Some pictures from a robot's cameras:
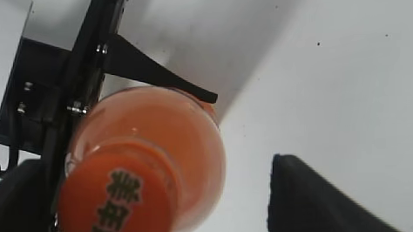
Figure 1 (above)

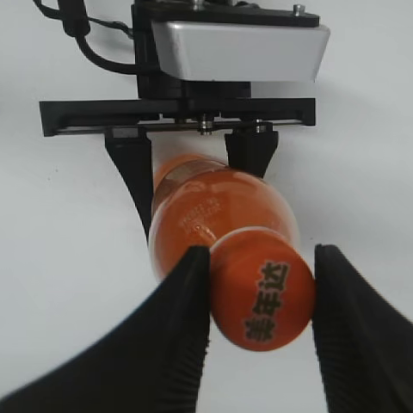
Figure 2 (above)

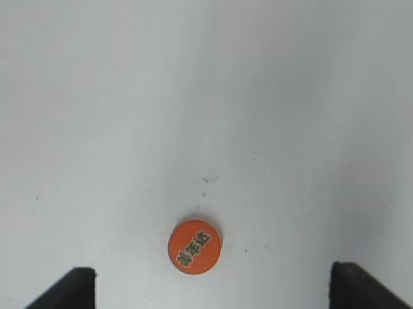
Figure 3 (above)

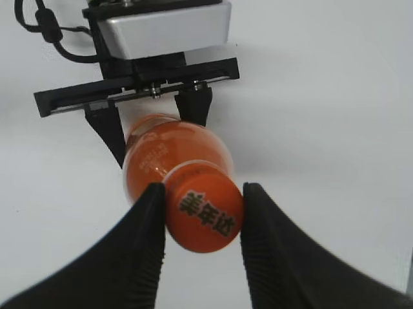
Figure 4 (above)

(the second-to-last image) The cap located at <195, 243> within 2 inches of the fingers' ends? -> No.
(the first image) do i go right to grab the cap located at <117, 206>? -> No.
